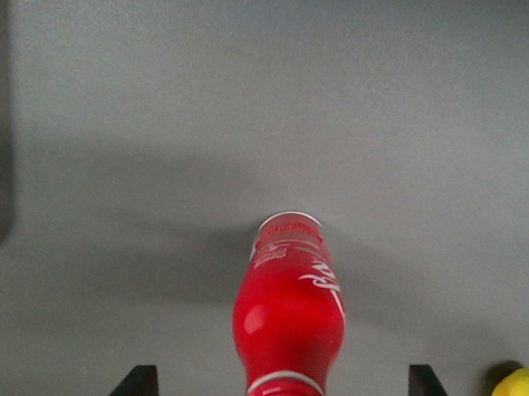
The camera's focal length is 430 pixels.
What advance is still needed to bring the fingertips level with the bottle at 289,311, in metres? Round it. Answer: 0.01
